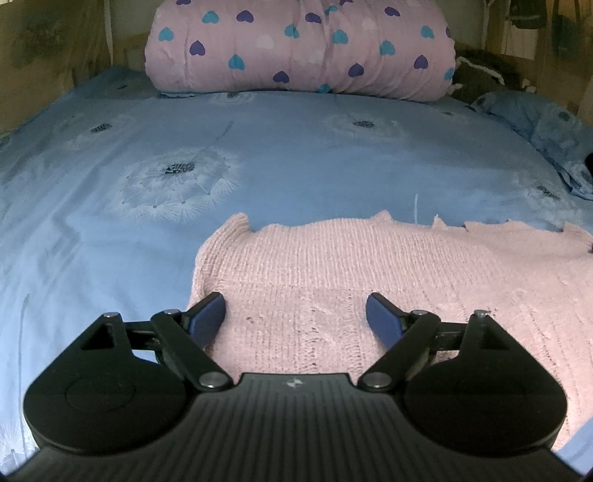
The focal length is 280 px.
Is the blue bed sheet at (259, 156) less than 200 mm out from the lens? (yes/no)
No

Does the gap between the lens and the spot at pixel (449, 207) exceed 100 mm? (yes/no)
Yes

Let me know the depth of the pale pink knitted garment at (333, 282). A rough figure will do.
Roughly 170 mm.

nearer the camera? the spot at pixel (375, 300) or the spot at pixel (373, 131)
The spot at pixel (375, 300) is closest.

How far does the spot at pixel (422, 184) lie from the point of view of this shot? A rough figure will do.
319 mm.

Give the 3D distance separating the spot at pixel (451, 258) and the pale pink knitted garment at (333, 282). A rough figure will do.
About 98 mm, straight-line.

